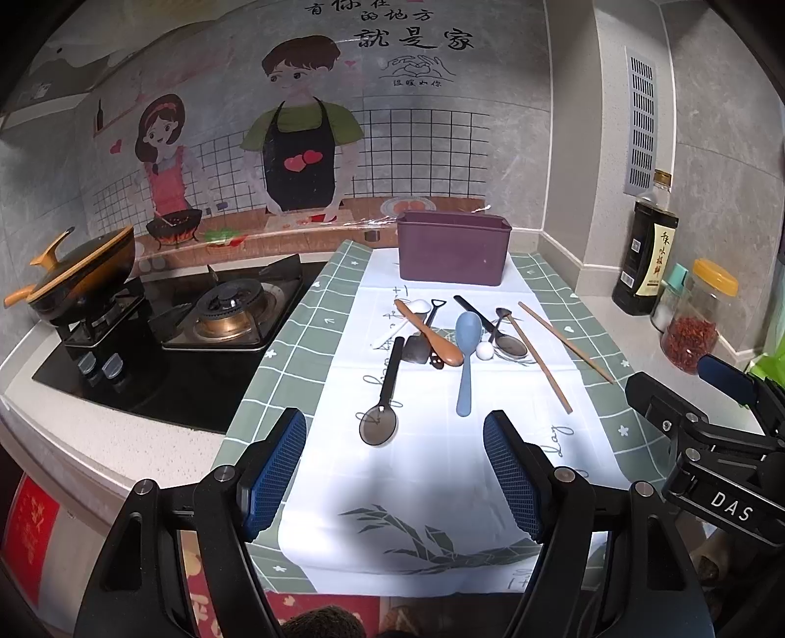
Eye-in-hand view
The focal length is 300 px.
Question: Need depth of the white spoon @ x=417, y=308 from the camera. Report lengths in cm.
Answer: I'd estimate 43.8 centimeters.

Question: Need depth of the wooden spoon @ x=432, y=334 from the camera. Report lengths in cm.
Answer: Looks like 37.3 centimeters.

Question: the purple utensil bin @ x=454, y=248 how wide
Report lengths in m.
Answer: 0.184 meters, roughly.

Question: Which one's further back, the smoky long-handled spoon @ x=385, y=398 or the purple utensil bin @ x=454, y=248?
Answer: The purple utensil bin is more distant.

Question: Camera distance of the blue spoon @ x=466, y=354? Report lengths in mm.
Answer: The blue spoon @ x=466, y=354 sits about 357 millimeters away.

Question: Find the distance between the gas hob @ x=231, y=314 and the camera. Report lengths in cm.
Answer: It's 39.1 centimeters away.

